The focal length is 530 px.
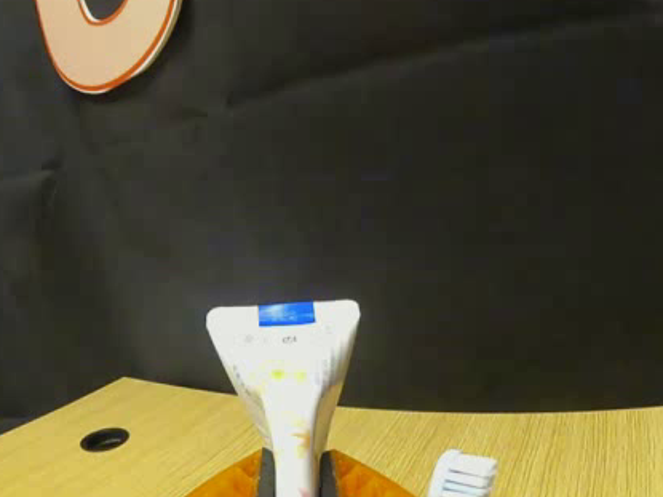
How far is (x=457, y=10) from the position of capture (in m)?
0.26

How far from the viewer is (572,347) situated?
0.30 m

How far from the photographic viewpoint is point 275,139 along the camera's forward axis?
355 millimetres

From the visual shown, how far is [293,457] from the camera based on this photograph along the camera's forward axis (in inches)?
4.83

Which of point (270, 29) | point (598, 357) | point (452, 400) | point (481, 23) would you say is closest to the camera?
point (481, 23)

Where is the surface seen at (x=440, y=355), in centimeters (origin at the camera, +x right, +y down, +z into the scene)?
(7.9, 8.8, 35.6)

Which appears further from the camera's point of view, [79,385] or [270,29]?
[79,385]

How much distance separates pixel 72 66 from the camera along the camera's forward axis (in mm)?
439

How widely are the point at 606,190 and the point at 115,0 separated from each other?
1.414 feet

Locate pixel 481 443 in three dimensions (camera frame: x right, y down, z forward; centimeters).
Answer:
(10.6, 15.3, 32.0)

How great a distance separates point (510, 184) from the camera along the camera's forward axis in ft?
0.94

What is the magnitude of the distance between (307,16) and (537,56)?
0.15 meters

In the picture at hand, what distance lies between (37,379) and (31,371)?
15 millimetres

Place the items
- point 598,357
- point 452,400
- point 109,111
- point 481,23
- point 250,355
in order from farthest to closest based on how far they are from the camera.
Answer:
point 109,111 → point 452,400 → point 598,357 → point 481,23 → point 250,355

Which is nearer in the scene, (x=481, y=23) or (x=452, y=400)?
(x=481, y=23)

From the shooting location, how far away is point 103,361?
0.57 m

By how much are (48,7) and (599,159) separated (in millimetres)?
546

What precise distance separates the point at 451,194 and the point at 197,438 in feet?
1.00

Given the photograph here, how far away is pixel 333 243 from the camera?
36.4cm

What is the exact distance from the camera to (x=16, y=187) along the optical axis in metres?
0.54

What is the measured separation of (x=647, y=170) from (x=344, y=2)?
216 millimetres

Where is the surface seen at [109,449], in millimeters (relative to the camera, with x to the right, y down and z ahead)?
(-193, 205, 390)

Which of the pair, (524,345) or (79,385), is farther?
(79,385)
